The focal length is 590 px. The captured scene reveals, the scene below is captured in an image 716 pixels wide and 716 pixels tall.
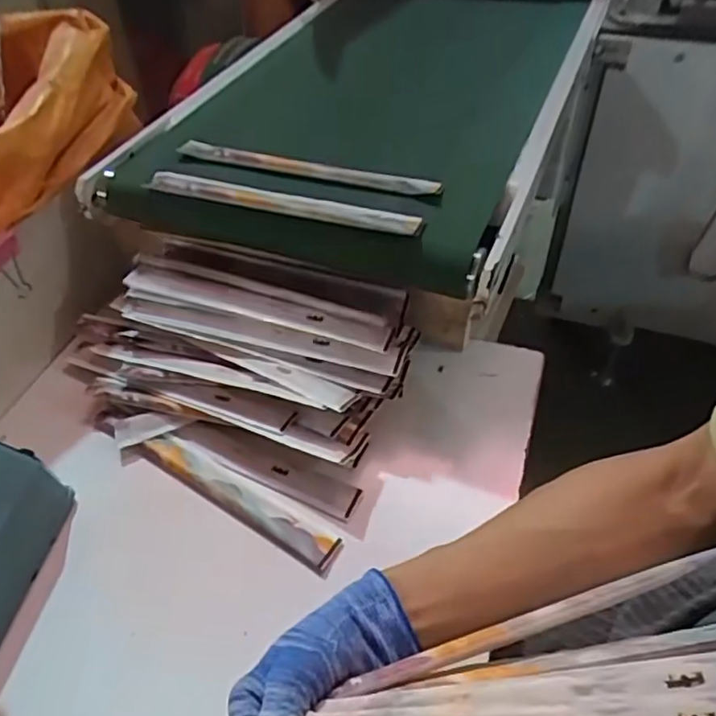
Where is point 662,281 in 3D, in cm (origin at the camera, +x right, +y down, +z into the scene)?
(56.3, -14.2, 110.7)

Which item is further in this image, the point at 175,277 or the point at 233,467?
the point at 175,277

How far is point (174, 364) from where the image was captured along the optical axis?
0.577 metres

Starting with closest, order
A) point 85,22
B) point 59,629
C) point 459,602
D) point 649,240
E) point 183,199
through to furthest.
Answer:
1. point 459,602
2. point 59,629
3. point 183,199
4. point 85,22
5. point 649,240

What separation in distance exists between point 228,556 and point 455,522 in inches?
7.58

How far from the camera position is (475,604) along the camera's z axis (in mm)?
342

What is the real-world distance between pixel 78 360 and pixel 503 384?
0.445 m

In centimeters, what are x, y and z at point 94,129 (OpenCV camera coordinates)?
(-30.2, -26.1, 66.9)

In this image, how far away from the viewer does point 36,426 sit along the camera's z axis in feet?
1.955

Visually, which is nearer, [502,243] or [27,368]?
[502,243]

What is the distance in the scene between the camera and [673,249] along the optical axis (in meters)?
1.060

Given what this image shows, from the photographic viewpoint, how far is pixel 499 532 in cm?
35.9

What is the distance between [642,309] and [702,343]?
120 mm

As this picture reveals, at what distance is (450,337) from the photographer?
0.611m

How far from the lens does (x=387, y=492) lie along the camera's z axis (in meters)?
0.513

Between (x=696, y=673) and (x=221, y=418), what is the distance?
40.2cm

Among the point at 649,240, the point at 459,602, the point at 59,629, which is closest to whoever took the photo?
the point at 459,602

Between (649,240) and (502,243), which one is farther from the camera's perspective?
(649,240)

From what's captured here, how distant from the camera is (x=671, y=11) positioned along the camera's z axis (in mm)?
847

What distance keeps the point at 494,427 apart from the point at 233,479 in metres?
0.245

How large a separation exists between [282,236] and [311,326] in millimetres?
89

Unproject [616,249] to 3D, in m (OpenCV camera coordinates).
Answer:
(0.454, -0.190, 1.049)

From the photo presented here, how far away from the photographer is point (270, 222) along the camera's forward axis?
545mm
